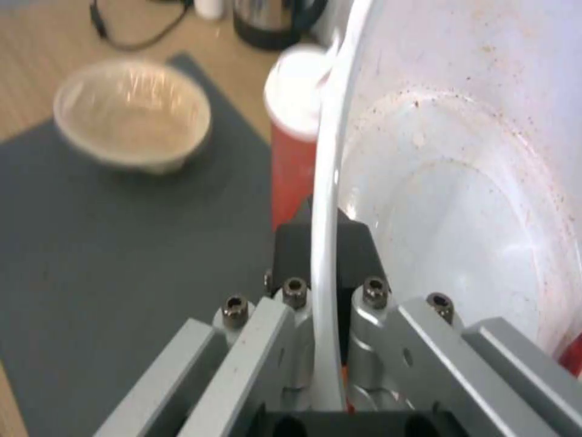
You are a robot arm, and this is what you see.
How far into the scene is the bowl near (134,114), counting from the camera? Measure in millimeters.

458

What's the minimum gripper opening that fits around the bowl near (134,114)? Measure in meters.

0.152

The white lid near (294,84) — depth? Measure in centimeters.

28.1

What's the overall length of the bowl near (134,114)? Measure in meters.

0.214

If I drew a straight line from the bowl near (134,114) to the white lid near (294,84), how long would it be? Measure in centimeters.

30.5

